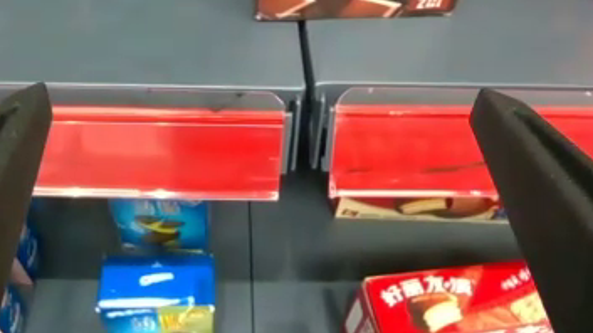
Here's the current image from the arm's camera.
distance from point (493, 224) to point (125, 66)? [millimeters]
553 mm
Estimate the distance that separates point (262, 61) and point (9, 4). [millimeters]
122 mm
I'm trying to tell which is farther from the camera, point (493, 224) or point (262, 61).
Point (493, 224)
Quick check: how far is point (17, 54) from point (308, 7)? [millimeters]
127 mm
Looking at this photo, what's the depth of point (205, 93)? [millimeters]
216 mm
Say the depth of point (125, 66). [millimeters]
220 mm
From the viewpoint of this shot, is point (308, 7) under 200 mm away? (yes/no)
No
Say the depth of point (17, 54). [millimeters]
218 mm
